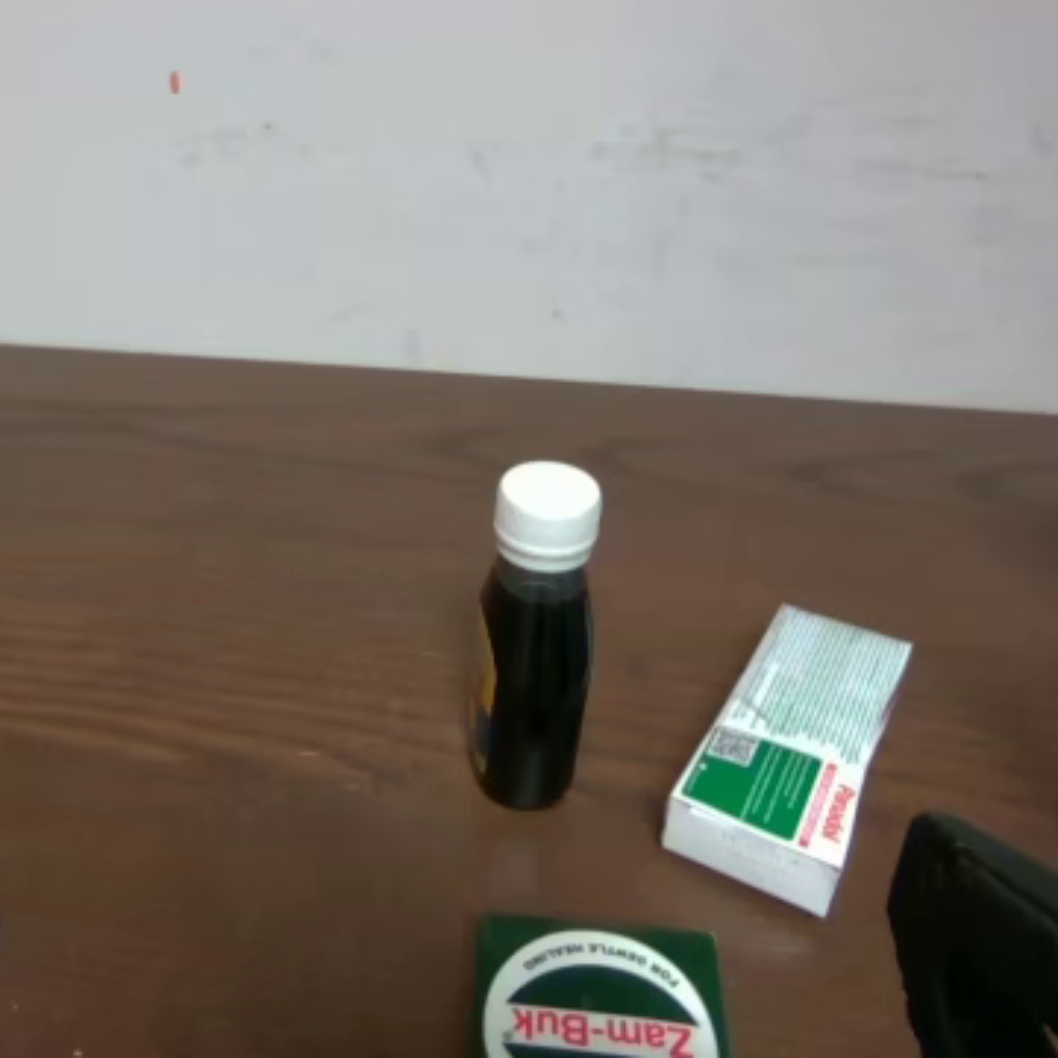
the white cap near (545,495)_width	28 mm
